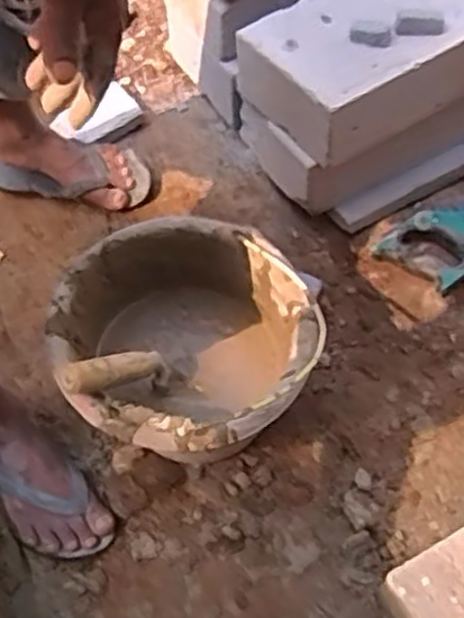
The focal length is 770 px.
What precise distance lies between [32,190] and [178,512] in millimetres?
595

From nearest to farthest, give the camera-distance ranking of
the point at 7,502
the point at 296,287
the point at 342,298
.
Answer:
the point at 296,287 < the point at 7,502 < the point at 342,298

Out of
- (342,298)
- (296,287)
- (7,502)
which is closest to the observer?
(296,287)

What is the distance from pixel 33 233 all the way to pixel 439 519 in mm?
736

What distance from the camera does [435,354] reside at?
1045 millimetres

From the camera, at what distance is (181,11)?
3.944 ft

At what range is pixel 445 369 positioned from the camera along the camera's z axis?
1.038 metres

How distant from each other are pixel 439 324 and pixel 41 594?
24.74 inches

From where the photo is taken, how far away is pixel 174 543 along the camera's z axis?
0.927m

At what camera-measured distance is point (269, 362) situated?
3.231 ft

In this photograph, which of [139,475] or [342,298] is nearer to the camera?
[139,475]

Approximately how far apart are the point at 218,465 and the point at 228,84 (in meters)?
0.569

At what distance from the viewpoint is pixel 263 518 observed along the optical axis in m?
0.940

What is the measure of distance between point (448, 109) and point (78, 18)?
2.403ft

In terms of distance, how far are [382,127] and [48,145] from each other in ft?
1.569

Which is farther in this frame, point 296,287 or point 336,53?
point 336,53

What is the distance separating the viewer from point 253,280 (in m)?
0.926

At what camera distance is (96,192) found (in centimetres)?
116.1

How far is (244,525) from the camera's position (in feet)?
3.072

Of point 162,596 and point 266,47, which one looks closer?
point 162,596

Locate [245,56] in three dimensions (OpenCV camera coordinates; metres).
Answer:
(0.016, -0.338, 1.053)

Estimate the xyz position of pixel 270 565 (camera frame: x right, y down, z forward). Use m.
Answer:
(0.044, 0.305, 0.906)

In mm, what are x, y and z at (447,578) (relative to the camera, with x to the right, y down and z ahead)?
(219, 276, 793)
